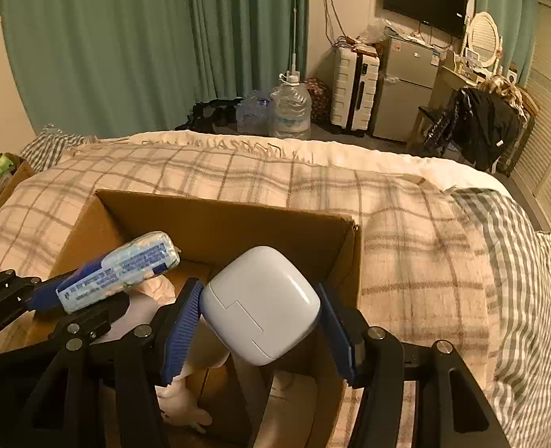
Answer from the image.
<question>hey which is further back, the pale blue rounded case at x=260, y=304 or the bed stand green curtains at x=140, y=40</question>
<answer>bed stand green curtains</answer>
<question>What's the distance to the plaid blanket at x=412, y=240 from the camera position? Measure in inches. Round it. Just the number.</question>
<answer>9</answer>
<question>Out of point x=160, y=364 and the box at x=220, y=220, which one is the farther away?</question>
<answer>box at x=220, y=220</answer>
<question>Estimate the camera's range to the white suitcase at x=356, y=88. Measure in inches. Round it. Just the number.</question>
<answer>55</answer>
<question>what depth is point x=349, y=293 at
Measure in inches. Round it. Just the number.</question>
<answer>5</answer>
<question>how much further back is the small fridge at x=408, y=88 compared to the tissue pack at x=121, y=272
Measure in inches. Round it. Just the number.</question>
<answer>48</answer>
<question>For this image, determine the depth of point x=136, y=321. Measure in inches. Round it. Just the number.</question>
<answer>5</answer>
